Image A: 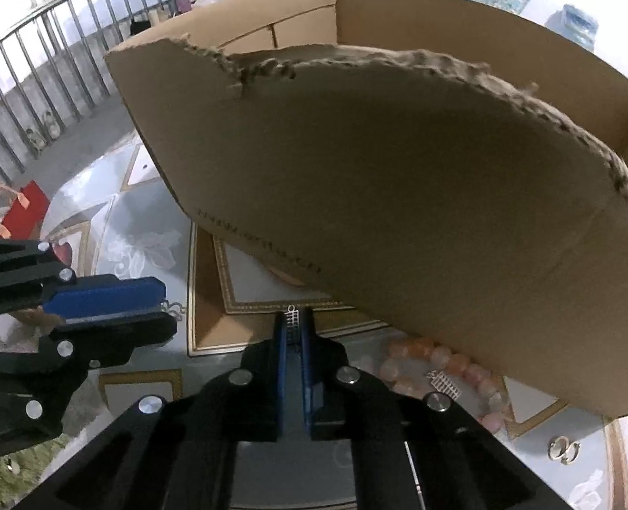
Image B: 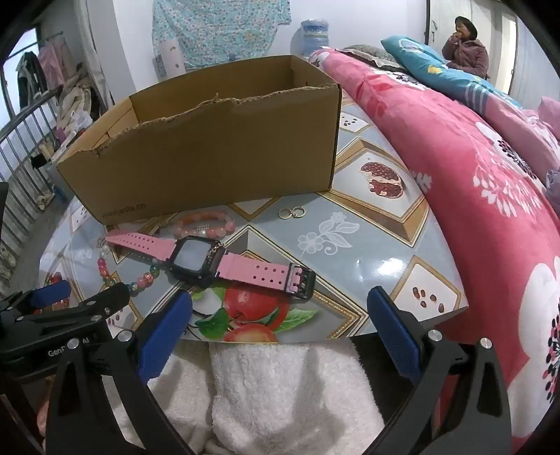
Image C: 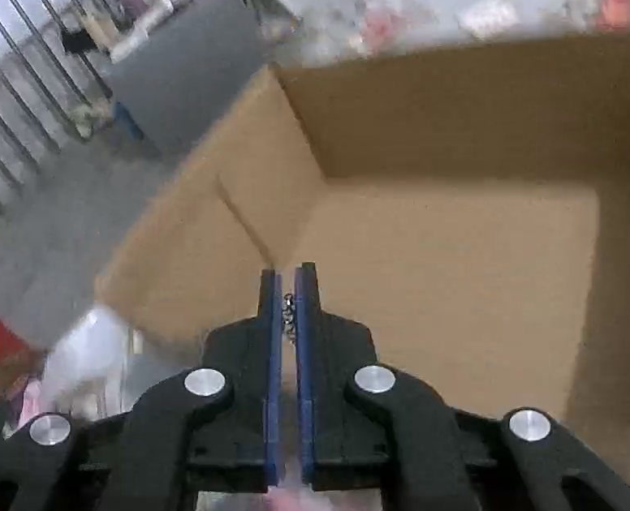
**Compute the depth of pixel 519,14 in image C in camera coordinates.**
0.47 metres

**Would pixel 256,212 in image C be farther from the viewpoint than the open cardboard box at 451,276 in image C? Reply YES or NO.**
YES

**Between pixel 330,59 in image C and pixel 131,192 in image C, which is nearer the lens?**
pixel 330,59 in image C

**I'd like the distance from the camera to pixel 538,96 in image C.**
0.27 metres

